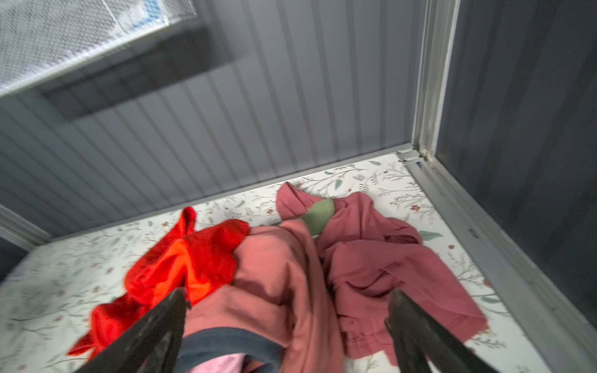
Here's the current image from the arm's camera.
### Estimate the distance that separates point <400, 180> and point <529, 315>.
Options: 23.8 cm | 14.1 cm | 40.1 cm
23.8 cm

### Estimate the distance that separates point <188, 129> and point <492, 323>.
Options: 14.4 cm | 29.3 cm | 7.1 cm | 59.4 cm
59.4 cm

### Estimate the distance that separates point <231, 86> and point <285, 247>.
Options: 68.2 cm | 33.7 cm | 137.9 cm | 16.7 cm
33.7 cm

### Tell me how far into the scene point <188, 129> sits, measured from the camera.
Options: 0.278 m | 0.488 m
0.488 m

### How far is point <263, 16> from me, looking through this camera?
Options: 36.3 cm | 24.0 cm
36.3 cm

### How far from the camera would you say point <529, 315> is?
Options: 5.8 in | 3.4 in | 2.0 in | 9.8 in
9.8 in

